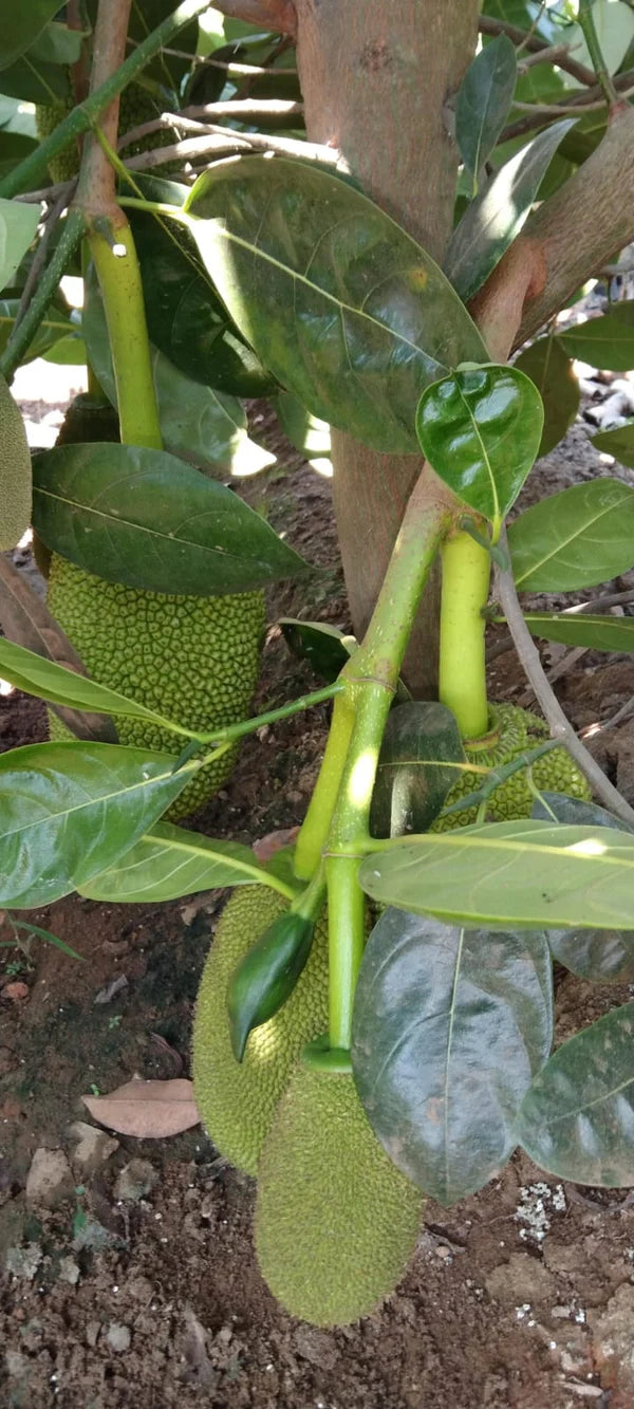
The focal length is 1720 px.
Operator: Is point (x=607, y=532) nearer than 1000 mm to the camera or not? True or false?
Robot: true
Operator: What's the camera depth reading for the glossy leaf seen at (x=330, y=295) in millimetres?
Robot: ~807 mm
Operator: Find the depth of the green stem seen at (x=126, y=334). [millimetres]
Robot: ~917 mm
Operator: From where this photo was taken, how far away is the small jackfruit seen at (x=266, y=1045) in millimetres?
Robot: ~853 mm
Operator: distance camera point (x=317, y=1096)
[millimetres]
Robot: ~796 mm
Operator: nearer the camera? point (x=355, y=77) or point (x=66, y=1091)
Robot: point (x=355, y=77)
